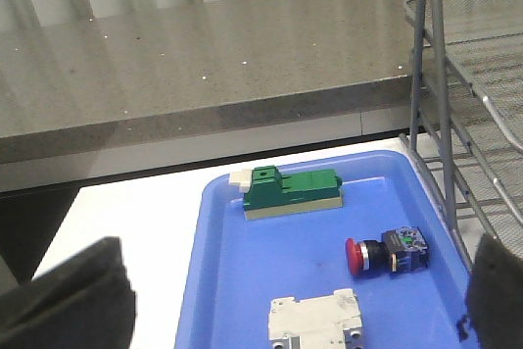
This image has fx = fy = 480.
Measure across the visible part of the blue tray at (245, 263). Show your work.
True size ≈ 25.8 cm
Opposite edges: (183, 302), (460, 258)
Apparent size = √((460 − 183)² + (302 − 258)²) = 280 px
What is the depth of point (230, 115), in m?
0.67
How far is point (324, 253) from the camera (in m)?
0.51
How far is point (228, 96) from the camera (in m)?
0.68
